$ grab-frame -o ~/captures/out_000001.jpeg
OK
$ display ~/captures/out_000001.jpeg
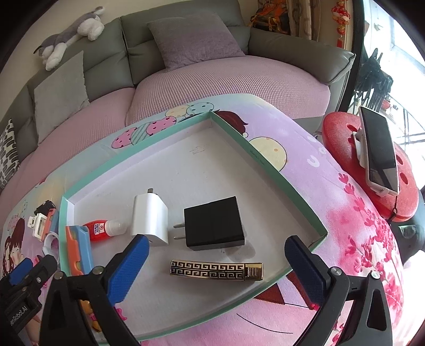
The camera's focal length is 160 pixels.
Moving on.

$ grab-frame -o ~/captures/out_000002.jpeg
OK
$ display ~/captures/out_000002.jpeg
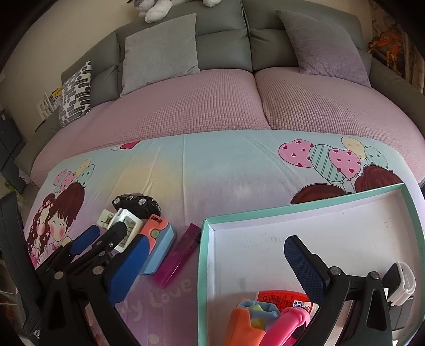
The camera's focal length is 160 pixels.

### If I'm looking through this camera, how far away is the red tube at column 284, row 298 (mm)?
Approximately 104 millimeters.

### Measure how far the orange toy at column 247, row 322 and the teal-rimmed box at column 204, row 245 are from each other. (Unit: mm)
Around 78 millimeters.

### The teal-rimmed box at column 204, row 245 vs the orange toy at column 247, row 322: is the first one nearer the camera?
Nope.

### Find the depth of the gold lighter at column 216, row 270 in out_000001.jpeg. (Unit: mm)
Looks like 123 millimeters.

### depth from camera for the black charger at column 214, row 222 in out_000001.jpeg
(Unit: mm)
139 millimeters.

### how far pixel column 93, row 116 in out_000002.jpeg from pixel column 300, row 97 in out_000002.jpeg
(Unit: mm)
approx 935 millimeters

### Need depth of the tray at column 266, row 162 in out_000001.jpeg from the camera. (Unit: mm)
The depth is 172 millimeters.

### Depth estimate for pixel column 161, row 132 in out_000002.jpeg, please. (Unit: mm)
I'd estimate 348 millimeters.

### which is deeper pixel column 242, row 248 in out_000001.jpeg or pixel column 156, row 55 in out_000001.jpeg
Pixel column 156, row 55 in out_000001.jpeg, it's more distant.

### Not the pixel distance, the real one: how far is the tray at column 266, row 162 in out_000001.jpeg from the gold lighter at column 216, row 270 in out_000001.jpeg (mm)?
121 millimeters or so.

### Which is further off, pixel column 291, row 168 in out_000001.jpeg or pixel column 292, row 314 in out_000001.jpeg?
Pixel column 291, row 168 in out_000001.jpeg is further away.

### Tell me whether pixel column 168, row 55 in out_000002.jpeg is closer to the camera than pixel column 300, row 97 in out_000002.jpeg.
Nope.

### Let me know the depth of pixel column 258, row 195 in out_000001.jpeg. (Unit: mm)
Approximately 178 millimeters.

